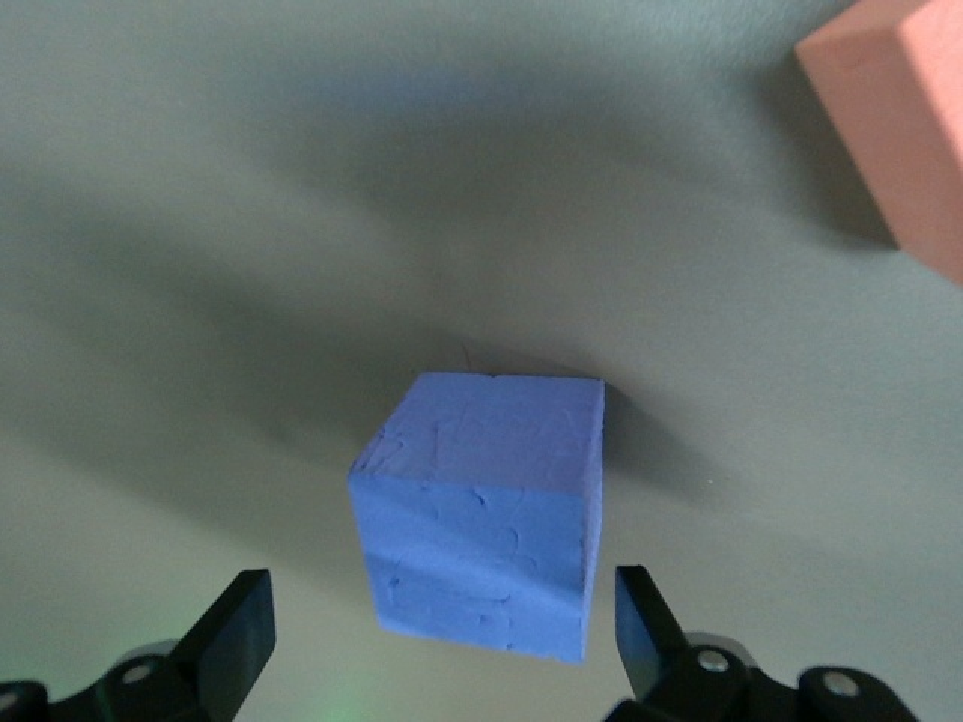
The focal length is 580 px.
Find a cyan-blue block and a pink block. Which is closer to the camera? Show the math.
Cyan-blue block: pixel (476, 488), depth ≈ 14.3 cm
Pink block: pixel (884, 63), depth ≈ 9.4 cm
Compare the depths: 9.4 < 14.3
Closer to the camera: pink block
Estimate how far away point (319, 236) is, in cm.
18.4
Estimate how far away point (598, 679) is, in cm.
24.4
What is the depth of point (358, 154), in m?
0.169
